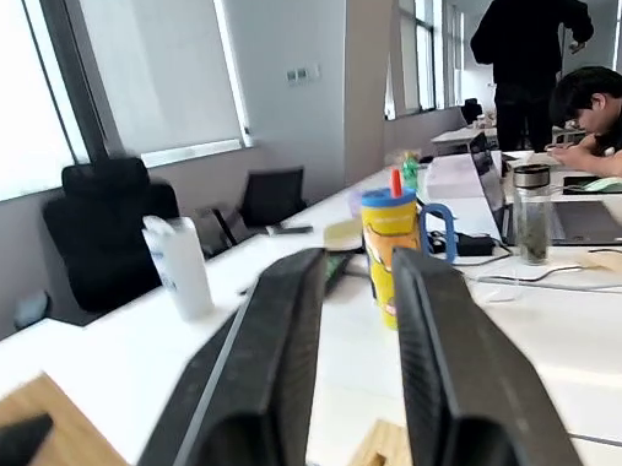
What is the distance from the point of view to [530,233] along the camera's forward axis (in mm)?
667

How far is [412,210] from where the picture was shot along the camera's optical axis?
1.660 ft

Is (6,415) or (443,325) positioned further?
(6,415)

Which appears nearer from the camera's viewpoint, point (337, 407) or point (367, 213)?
point (337, 407)

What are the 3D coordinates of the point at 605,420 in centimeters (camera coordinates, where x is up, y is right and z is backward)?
(-17.9, 28.1, -32.4)

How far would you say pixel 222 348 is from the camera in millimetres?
63

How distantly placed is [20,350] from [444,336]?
0.91m

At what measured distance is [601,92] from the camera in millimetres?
1199

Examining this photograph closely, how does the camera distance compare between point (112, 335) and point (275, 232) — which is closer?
point (112, 335)

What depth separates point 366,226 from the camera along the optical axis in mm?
534

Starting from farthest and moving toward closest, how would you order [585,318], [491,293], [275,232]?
1. [275,232]
2. [491,293]
3. [585,318]

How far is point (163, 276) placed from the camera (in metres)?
0.71

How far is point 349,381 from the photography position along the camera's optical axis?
45.8 cm

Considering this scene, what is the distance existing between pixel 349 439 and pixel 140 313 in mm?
592

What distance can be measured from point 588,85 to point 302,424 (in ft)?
5.23

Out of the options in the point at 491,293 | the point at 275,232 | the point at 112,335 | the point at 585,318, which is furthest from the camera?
the point at 275,232

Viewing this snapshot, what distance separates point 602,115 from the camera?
3.996 feet

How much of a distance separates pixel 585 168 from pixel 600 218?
20.19 inches

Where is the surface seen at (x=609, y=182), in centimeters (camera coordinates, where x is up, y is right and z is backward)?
(14.5, 84.3, -98.4)

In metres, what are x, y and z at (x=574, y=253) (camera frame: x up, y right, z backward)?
(-0.039, 0.508, -0.672)

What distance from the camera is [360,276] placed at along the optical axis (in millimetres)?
771

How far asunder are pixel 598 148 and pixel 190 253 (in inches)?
54.45

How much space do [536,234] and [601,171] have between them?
0.69 metres
